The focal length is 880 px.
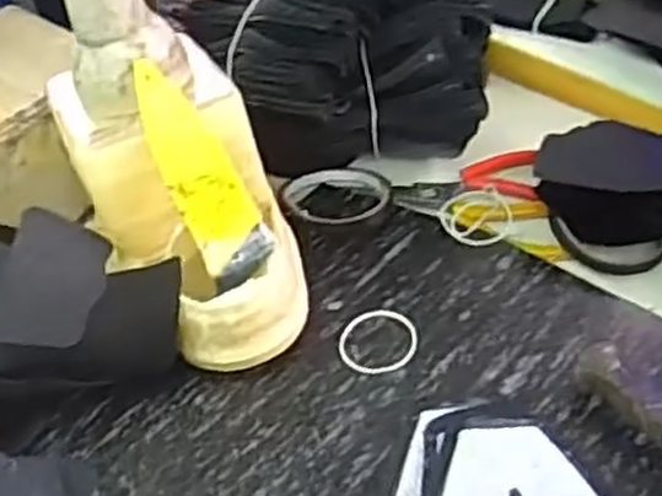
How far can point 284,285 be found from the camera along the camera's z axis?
515mm

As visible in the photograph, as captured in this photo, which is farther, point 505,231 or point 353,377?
point 505,231

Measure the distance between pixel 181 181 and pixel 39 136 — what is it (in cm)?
14.8

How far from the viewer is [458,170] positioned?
0.644 meters

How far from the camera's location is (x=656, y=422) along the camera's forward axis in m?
0.442

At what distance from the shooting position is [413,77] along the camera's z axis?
587mm

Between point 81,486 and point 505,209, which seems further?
point 505,209

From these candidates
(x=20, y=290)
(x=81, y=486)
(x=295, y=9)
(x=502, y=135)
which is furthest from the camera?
(x=502, y=135)

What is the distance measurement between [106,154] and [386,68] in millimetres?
203

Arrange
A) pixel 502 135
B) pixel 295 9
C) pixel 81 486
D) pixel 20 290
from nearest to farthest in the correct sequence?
1. pixel 81 486
2. pixel 20 290
3. pixel 295 9
4. pixel 502 135

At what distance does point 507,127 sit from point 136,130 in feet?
0.966

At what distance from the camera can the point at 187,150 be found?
19.78 inches

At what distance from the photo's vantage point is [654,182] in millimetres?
560

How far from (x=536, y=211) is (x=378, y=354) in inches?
6.16

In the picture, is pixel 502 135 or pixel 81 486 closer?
pixel 81 486

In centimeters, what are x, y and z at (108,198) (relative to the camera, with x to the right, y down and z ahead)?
(-13.3, -3.0, 52.8)

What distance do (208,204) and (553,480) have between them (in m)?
0.239

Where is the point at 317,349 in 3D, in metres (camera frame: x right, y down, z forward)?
(-0.008, 0.061, 0.529)

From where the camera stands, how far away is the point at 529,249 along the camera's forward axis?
0.572 m

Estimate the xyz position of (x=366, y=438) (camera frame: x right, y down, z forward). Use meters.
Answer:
(0.019, 0.104, 0.482)

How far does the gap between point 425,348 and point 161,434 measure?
0.524 ft

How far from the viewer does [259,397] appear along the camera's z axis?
0.509m

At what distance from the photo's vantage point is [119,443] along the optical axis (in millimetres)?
494
